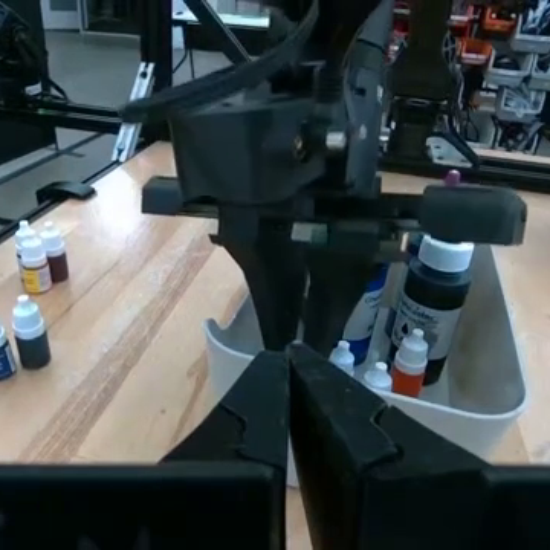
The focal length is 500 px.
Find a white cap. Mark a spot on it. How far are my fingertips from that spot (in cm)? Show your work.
Where the fingertips would meet: at (286, 361), depth ≈ 10.9 cm
White cap: at (446, 257), depth ≈ 26.6 cm
Ahead = object depth − fingertip depth = 26.6 − 10.9 = 15.7 cm
Right of the fingertips ≈ 10.2 cm
Down from the fingertips ≈ -2.9 cm
Distance = √(ahead² + right² + down²) = √(15.7² + 10.2² + (-2.9)²) = 18.9 cm
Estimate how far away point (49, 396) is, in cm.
29.1
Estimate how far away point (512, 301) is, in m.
0.408
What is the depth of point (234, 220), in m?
0.224
